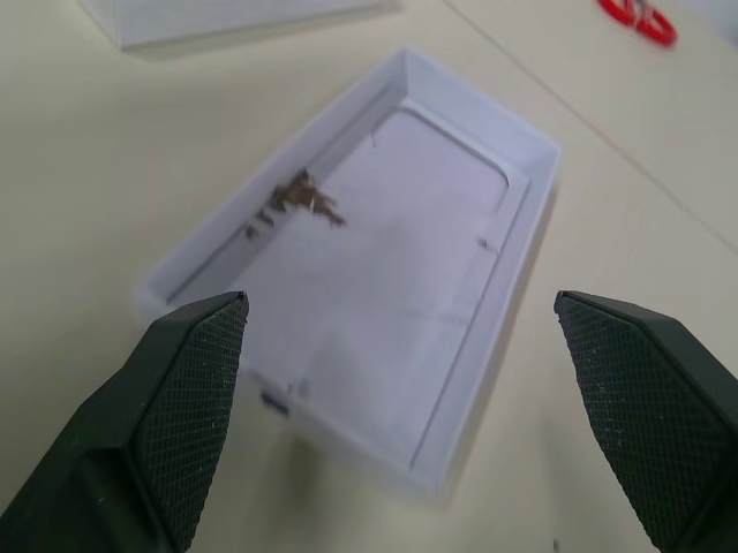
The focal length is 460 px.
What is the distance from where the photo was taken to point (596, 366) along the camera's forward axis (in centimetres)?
8.8

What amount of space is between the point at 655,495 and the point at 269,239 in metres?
0.134

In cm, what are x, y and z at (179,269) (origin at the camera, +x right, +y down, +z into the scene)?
(-5.8, -0.2, 14.4)

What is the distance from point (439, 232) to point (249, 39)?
0.135 metres

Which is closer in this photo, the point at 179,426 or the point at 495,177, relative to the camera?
the point at 179,426

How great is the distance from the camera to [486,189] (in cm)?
23.0

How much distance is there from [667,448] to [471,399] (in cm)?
8.8

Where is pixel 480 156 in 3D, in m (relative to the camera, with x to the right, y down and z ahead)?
(0.062, -0.064, 0.242)

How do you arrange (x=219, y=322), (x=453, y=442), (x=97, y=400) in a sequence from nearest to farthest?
1. (x=97, y=400)
2. (x=219, y=322)
3. (x=453, y=442)

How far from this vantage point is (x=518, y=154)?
248mm

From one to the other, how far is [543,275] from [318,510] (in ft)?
0.476

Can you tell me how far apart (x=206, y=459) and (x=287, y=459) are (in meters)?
0.055

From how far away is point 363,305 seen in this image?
0.554 feet

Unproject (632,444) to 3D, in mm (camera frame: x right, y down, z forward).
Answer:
(45, 28, 76)

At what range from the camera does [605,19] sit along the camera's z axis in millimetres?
460

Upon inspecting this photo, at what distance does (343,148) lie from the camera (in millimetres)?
209

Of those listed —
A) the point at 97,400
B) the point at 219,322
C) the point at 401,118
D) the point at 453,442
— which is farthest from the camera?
the point at 401,118

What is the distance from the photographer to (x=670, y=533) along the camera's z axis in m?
0.066

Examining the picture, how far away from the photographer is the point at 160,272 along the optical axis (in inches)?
5.52

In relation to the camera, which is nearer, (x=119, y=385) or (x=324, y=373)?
(x=119, y=385)

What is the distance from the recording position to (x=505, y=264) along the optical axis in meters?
0.201

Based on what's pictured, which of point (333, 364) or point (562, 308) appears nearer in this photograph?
point (562, 308)

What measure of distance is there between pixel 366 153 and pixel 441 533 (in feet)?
0.515
